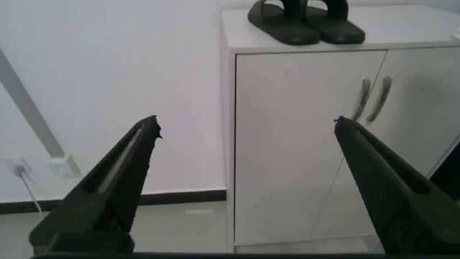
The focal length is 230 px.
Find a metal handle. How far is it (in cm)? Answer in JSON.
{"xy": [387, 80], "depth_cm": 43.8}
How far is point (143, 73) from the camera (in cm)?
69.7
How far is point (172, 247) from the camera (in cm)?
87.9
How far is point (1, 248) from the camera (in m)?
0.912
